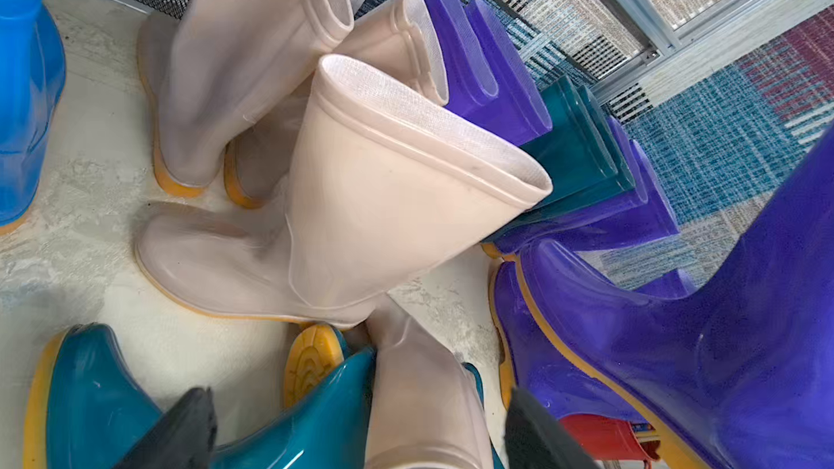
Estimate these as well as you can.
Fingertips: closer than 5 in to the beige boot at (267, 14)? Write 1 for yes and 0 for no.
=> 0
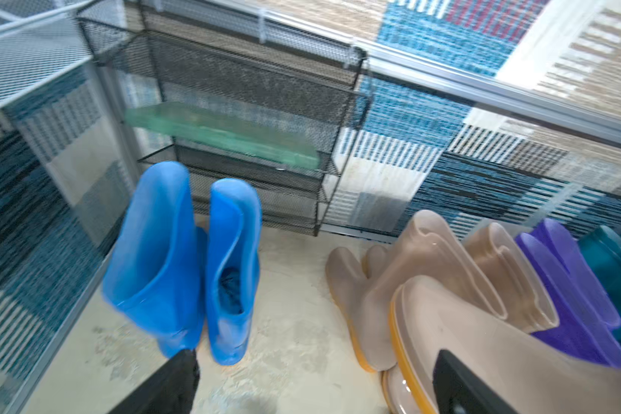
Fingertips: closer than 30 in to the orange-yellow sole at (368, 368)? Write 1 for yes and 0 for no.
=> 1
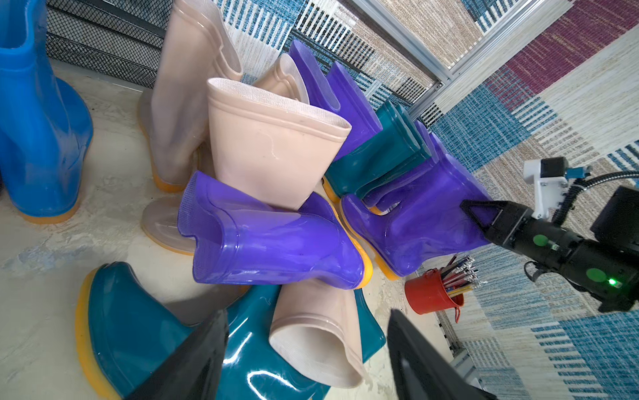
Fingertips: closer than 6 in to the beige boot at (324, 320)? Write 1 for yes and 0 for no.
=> 0
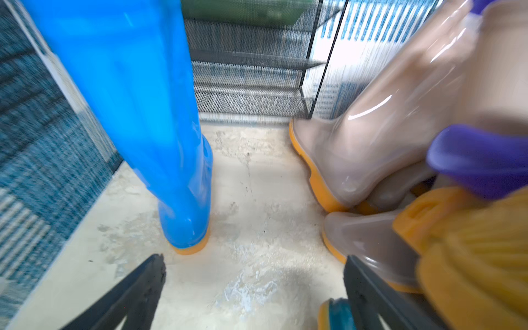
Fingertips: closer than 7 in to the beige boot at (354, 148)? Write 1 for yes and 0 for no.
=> 0
